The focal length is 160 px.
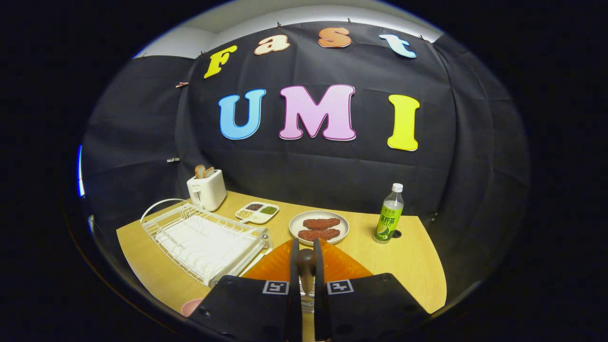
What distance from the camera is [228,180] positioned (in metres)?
0.84

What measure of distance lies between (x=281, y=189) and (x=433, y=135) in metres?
0.82

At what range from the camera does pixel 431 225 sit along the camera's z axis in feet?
2.16

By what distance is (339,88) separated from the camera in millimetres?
561

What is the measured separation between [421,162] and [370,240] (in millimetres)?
479

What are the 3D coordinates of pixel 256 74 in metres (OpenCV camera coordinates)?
(-0.270, -0.626, 0.612)

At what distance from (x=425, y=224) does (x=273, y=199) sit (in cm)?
87.8

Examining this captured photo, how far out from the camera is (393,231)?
0.38 m

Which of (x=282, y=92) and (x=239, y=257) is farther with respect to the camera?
(x=282, y=92)

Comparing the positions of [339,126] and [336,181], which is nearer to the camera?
[339,126]

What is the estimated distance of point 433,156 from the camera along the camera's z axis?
56.2 centimetres

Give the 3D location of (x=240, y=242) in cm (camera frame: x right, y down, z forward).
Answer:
(-20.7, 23.0, 40.4)

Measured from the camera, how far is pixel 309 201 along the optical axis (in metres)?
0.73

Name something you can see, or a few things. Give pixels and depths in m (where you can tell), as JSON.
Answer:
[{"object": "pink plate", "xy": [190, 306]}, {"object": "spoon", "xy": [306, 262]}, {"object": "white dish rack", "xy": [204, 238], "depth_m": 0.400}]

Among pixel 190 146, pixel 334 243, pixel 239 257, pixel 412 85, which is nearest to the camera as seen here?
pixel 239 257

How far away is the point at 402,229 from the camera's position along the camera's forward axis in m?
0.45

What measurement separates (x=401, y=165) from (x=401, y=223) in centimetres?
29.3

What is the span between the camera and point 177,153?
0.89m
